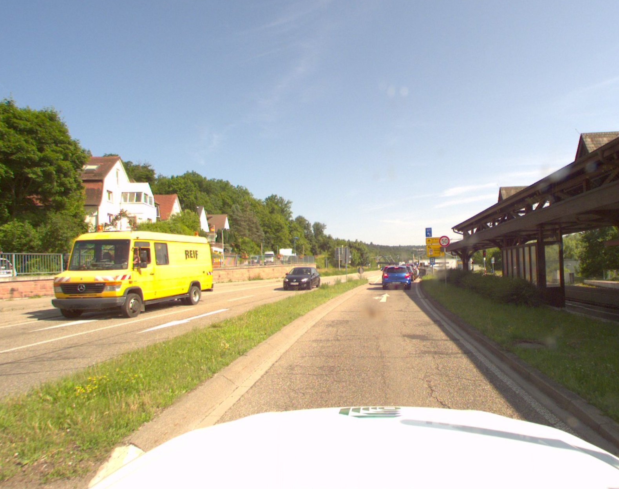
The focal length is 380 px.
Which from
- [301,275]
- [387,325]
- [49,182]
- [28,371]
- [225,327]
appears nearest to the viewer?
[28,371]

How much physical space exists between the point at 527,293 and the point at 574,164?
4239mm

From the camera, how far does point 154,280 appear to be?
532 inches

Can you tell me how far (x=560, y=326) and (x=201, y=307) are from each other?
1148 cm

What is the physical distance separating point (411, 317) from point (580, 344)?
471 centimetres

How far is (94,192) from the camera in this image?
41.9 metres

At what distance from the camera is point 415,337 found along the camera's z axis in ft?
24.0

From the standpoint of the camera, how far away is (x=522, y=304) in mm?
10842

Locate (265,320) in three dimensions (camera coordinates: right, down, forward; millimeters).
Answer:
(-923, 1709, 8786)

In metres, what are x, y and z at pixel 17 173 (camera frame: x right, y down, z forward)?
(-21.71, -5.18, 32.88)

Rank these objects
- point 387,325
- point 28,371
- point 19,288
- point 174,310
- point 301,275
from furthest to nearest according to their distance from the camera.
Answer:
point 301,275 > point 19,288 > point 174,310 > point 387,325 > point 28,371

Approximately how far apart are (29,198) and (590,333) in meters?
38.9

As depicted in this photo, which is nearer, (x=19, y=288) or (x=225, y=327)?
(x=225, y=327)

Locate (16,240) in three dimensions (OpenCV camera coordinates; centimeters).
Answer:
(-2074, -14, 3107)

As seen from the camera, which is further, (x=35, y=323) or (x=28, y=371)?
(x=35, y=323)

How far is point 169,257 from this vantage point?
47.5 feet

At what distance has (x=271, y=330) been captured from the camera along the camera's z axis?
7.81 m

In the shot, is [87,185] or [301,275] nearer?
[301,275]

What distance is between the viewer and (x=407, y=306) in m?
12.8

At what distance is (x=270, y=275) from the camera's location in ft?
134

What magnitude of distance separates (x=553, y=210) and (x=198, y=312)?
11153 millimetres

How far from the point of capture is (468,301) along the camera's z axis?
12233 mm

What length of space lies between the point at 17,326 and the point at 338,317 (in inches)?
320
